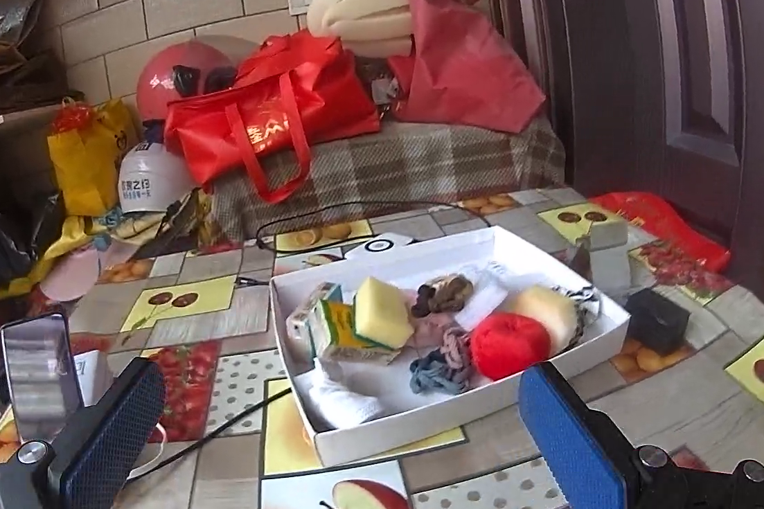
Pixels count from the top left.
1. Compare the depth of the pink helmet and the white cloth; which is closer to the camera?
the white cloth
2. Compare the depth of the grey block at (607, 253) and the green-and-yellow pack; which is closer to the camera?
the green-and-yellow pack
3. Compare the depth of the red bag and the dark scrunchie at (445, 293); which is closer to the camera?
the dark scrunchie
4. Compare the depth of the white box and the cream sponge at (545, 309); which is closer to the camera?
the white box
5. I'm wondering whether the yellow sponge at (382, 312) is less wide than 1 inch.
nope
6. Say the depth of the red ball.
12.3 inches
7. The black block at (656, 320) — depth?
12.5 inches
